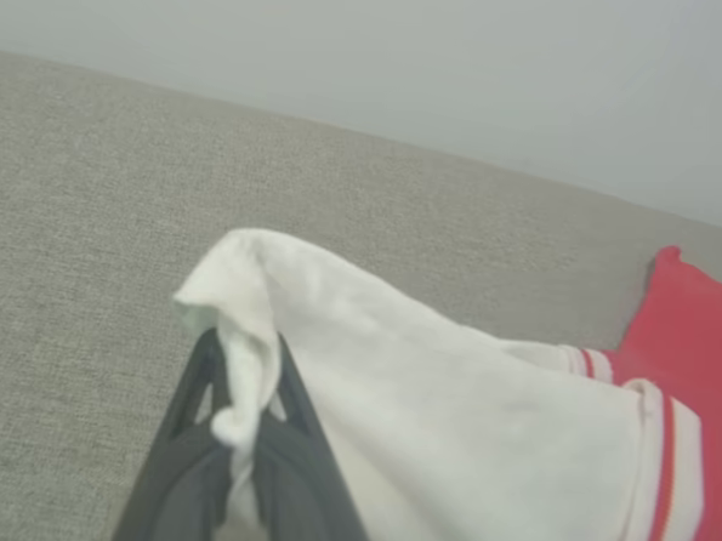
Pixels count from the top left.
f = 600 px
1. Need the closer of the surface at (464, 280) and the surface at (556, 258) to the camera.
the surface at (464, 280)
2. Give me the range from the camera to the surface at (404, 251). Use centimeters.
31.2 centimeters
3. Let me know whether the surface at (256, 63) is farther from the camera than 100 centimeters.
nope
4. Estimate the camera's range to the surface at (160, 232). Use centimeters.
26.6 centimeters
5. how far away is the surface at (556, 258) from the surface at (583, 301)
Use centimeters.
3.7 centimeters
6. Depth reading at the surface at (570, 94)? Use centimeters.
63.0 centimeters
7. What distance is the surface at (583, 301) from the camera at? Use centimeters.
32.7 centimeters
